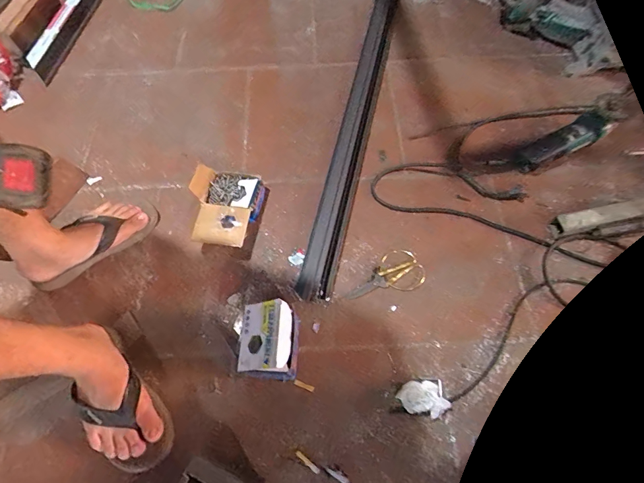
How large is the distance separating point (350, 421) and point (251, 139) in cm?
73.7

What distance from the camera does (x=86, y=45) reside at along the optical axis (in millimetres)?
1215

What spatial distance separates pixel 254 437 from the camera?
0.698 meters

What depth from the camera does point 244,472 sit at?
2.218 feet

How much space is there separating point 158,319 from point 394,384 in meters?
0.495

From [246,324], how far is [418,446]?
382 millimetres

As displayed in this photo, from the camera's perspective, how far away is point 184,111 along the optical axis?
106.5 centimetres

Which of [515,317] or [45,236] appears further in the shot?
[515,317]

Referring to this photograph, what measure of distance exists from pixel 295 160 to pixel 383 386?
0.588m

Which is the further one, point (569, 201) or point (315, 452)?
point (569, 201)

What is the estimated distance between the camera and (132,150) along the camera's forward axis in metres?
1.003

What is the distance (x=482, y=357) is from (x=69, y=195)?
1.005 metres

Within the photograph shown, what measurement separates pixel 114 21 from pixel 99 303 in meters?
0.978

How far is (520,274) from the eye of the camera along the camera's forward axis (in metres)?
0.859

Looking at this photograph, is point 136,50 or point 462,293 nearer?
point 462,293

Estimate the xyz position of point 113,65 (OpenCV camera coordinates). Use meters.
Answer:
(-0.636, -0.535, 1.162)

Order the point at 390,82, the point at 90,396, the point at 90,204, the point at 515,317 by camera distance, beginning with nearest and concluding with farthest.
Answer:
the point at 90,396 < the point at 515,317 < the point at 90,204 < the point at 390,82

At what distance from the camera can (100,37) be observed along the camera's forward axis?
1229mm

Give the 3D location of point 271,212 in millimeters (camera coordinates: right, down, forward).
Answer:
(-119, -69, 901)

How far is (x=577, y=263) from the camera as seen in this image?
0.875m

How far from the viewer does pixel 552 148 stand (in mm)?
975

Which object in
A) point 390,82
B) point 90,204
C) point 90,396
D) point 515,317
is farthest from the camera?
point 390,82

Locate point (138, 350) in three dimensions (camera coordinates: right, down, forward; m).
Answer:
(-0.365, 0.217, 0.758)
